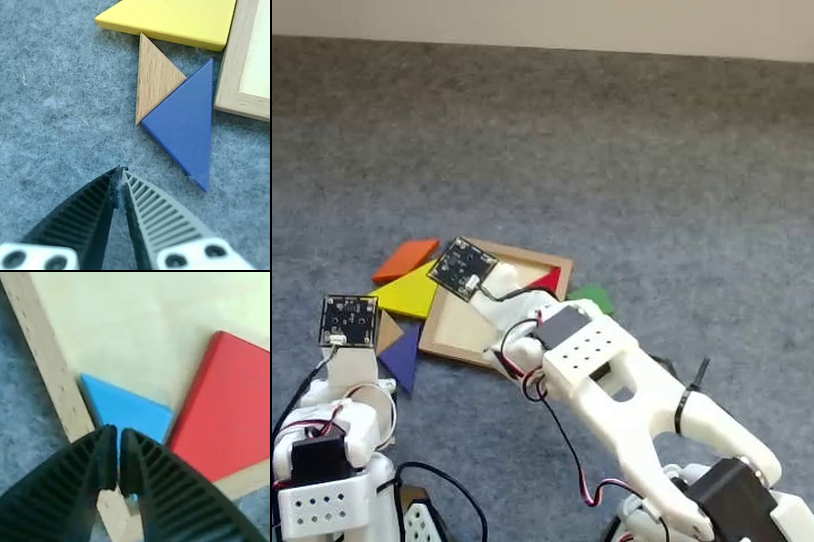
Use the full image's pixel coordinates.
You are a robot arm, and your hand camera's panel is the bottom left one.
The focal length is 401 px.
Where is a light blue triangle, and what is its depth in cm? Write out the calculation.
Location: (126, 407)
Edge pixels: (85, 398), (167, 431)
Span in pixels = sqrt((167 - 85)**2 + (431 - 398)**2) = 88 px
Actual span ~ 3.1 cm
Distance = focal length * actual span / span in pixels = 401 * 3.1 / 88 = 14.1 cm
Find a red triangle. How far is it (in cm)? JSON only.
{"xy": [258, 402], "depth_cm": 14.2}
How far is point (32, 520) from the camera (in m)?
0.086
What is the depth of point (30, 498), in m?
0.091
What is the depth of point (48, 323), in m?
0.134
